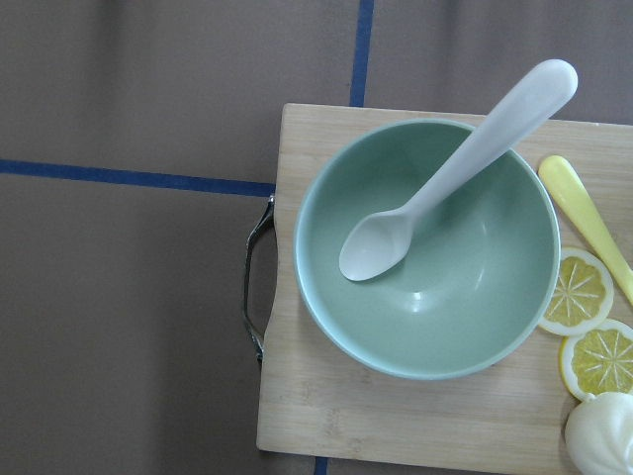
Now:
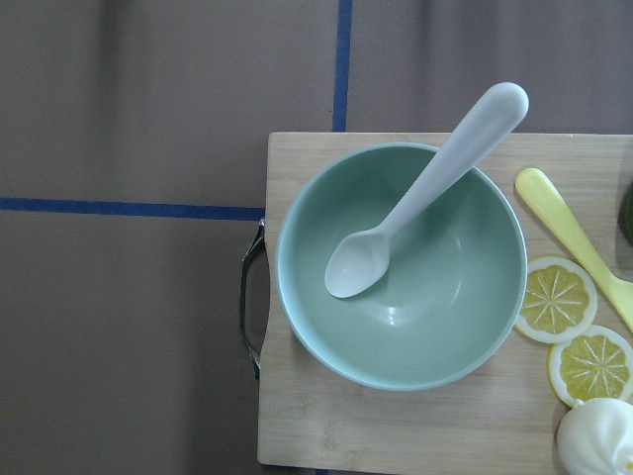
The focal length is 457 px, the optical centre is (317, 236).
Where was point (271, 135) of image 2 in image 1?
[286, 106]
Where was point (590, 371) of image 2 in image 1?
[602, 365]
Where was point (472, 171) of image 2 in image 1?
[508, 153]
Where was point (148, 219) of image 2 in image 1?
[148, 189]
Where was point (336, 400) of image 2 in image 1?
[342, 386]
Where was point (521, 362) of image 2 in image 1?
[533, 354]
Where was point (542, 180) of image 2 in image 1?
[566, 168]
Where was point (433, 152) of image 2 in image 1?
[469, 131]
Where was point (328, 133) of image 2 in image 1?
[346, 107]
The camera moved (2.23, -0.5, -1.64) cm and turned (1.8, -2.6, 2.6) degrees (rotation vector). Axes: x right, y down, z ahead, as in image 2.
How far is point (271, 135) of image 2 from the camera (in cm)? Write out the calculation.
Same point in image 1: (286, 106)
Lens distortion: small
Corrected for the turn = (286, 106) rotated by (-1.8, 2.6, -2.6) degrees = (301, 123)
Parallax in x = 301 - 271 = 30 px
Pixels from centre = 301 - 317 = -16 px
Depth = (focal length × move right - pixels from centre × move ahead) / parallax = (457 × 2.23 - (-16) × (-1.64)) / 30 = (1019.11 - 26.24) / 30 = 992.87 / 30 = 33.1 cm
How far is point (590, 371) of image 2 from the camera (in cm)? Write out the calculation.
Same point in image 1: (602, 365)
Lens distortion: small
Corrected for the turn = (602, 365) rotated by (-1.8, 2.6, -2.6) degrees = (641, 371)
Parallax in x = 641 - 590 = 51 px
Pixels from centre = 641 - 317 = 324 px
Depth = (focal length × move right - pixels from centre × move ahead) / parallax = (457 × 2.23 - 324 × (-1.64)) / 51 = (1019.11 - (-531.36)) / 51 = 1550.47 / 51 = 30.4 cm
